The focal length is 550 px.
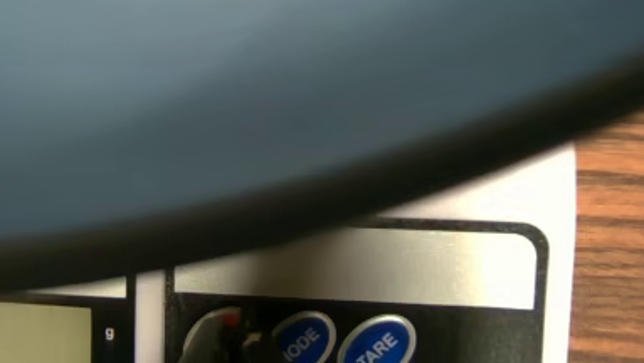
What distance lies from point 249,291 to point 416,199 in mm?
35

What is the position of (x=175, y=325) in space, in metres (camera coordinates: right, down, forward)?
(-0.027, 0.027, 0.100)

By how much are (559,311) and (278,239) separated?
0.052 meters

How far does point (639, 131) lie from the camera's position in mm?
128

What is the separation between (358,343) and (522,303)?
1.17 inches

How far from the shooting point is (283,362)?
0.077 meters

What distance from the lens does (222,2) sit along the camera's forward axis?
101mm

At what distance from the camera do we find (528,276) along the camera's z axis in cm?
10.4

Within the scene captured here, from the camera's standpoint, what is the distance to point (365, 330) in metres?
0.103

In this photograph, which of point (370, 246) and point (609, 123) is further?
point (609, 123)

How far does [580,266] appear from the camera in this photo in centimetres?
12.6

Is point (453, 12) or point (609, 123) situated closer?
point (453, 12)

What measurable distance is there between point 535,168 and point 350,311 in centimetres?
4.2

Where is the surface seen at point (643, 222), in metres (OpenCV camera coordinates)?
(0.067, 0.009, 0.127)

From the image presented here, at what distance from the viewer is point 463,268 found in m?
0.103

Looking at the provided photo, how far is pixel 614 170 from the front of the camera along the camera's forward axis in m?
0.127

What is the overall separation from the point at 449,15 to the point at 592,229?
5.8cm

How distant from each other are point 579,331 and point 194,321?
0.081 metres

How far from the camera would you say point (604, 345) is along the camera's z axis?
12.5 cm

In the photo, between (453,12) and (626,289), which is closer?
(453,12)

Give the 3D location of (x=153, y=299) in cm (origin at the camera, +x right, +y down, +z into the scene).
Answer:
(-3.1, 2.2, 9.9)
